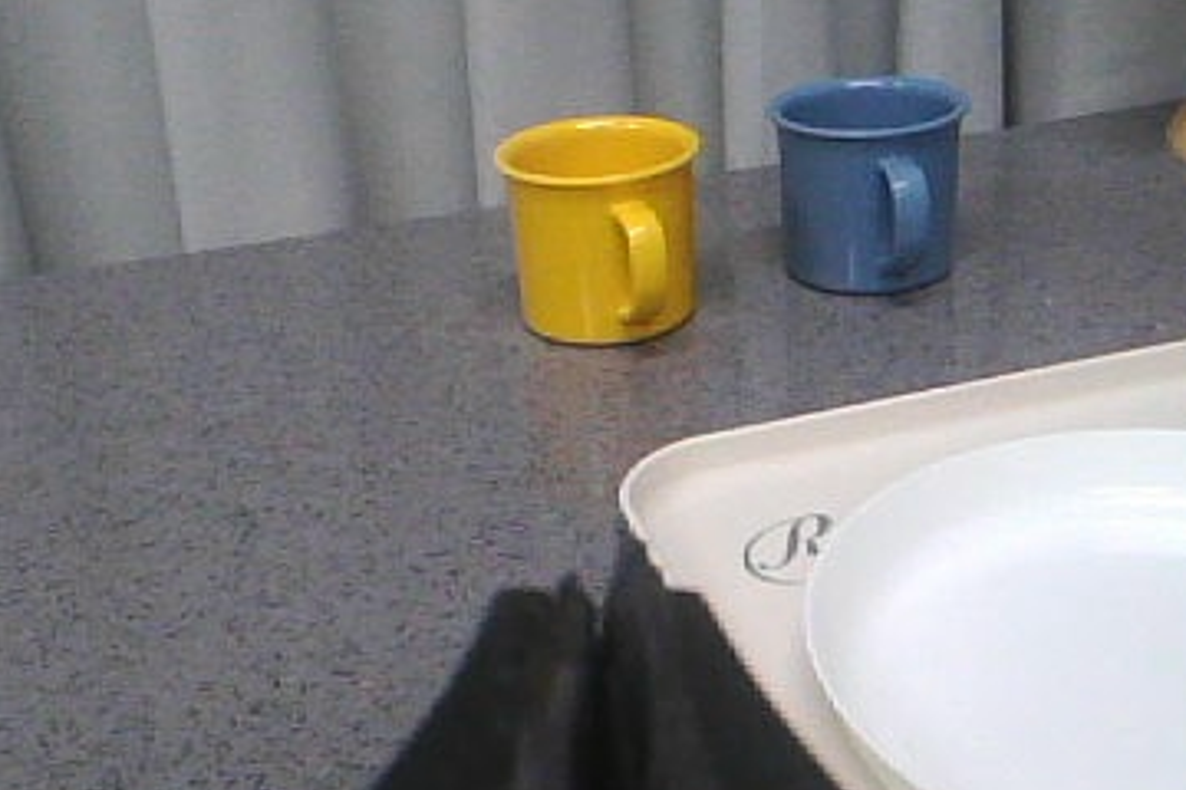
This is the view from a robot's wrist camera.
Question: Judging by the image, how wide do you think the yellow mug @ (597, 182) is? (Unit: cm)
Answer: 6.7

